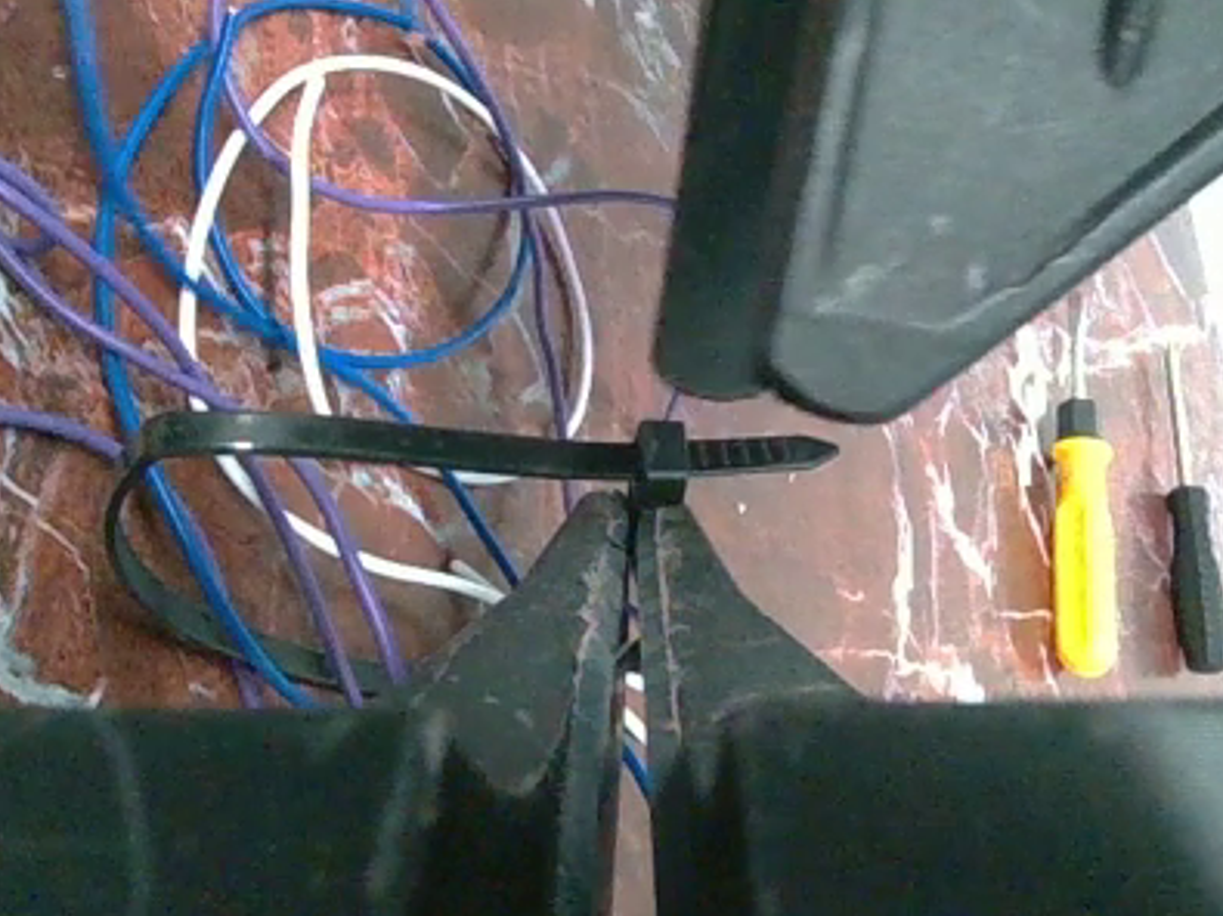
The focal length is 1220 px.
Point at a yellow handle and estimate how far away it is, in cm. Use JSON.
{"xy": [1085, 540], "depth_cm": 36.4}
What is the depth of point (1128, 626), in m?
0.413
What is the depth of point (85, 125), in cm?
15.2
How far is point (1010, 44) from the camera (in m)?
0.087
